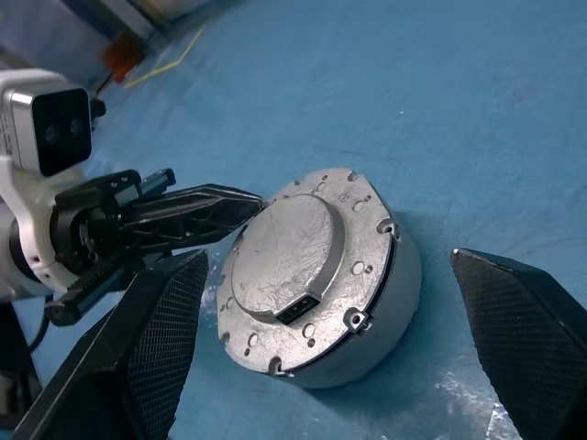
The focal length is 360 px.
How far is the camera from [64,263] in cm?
18.1

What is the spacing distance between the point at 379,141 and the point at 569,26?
0.377 ft

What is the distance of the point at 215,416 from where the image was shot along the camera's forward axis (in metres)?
0.204

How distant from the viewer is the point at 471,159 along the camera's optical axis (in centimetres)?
18.7

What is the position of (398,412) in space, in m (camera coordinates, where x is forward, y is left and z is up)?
(0.147, -0.045, -0.079)

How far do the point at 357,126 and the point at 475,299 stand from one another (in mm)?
195

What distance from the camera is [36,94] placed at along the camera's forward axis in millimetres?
160

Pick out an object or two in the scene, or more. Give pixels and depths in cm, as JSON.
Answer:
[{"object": "lid", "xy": [290, 248], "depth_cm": 15.5}, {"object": "motor housing", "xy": [367, 322], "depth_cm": 13.1}]

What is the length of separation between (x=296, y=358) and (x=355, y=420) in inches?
1.86

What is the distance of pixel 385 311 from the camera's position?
136 mm

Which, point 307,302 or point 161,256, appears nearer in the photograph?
point 307,302

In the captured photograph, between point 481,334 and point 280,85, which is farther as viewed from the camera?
point 280,85

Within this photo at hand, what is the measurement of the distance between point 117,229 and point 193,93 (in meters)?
0.397

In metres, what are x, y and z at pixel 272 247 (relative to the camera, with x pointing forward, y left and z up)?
(0.162, 0.008, -0.012)

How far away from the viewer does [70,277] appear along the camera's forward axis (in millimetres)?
182

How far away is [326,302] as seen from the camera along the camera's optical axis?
13.9 centimetres

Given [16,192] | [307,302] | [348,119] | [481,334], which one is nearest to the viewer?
[481,334]

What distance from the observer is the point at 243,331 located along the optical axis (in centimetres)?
15.8
